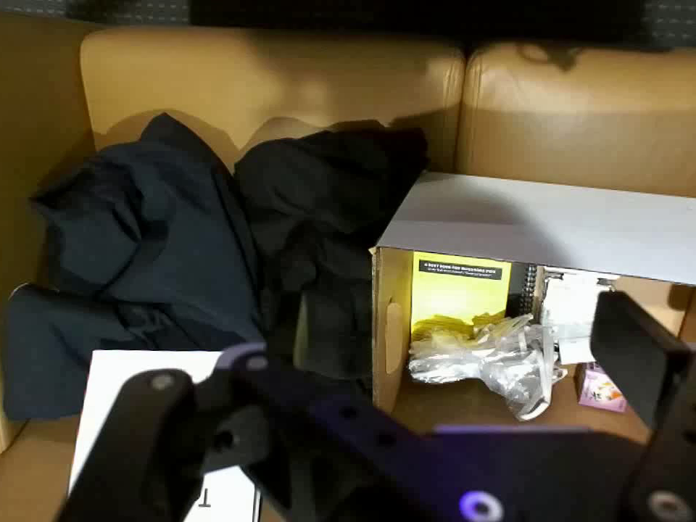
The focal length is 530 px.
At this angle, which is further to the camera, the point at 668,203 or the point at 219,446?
the point at 668,203

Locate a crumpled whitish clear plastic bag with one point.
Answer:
[495, 362]

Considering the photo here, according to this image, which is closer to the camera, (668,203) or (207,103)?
(668,203)

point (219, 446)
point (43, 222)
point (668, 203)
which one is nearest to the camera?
point (219, 446)

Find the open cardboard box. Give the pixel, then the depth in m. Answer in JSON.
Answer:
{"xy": [576, 225], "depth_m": 0.607}

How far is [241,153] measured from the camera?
31.70 inches

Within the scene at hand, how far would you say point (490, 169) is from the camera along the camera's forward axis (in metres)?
0.754

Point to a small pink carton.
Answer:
(601, 387)

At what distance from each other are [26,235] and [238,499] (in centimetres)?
45.1

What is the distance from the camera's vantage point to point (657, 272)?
503mm

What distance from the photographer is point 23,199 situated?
2.345 ft

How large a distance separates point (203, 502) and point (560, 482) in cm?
64.1

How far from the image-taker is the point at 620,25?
36.37 inches

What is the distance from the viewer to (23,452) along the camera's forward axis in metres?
0.743

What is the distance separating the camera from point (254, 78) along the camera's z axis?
30.69 inches

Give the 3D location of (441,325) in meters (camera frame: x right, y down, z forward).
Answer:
(0.147, 0.100, 0.828)

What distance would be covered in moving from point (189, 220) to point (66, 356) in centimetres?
24.9

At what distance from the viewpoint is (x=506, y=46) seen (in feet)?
2.402

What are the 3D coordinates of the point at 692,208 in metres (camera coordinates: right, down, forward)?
(0.435, -0.066, 0.666)

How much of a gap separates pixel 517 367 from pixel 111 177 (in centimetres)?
62.8

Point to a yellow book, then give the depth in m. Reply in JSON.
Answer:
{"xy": [459, 290], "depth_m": 0.793}
